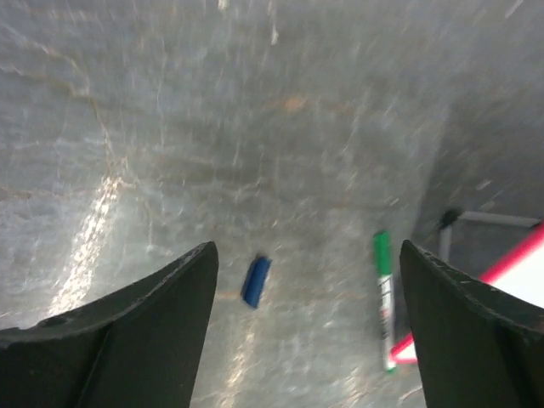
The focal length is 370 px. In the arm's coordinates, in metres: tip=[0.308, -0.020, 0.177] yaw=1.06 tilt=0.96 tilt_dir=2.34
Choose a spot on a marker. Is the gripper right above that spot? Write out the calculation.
Marker: at (381, 238)
Going straight down, the gripper lands at: (233, 231)
Error right in the image ~ 0.137 m
Error up in the image ~ -0.009 m
Image right, in the arm's axes = (cos(yaw), sin(yaw)) = (cos(1.06), sin(1.06)) = (0.489, 0.872)
Image up, in the arm's axes = (-sin(yaw), cos(yaw)) = (-0.872, 0.489)
Move = error right * image right + error up * image up = 0.137 * (0.489, 0.872) + (-0.009) * (-0.872, 0.489) = (0.075, 0.115) m
Goal = tip + move = (0.308, -0.020) + (0.075, 0.115) = (0.383, 0.095) m
Distance to move = sqrt(0.075**2 + 0.115**2) = 0.137 m
Lined up (within 0.02 m)? 0.137 >= 0.02, so no
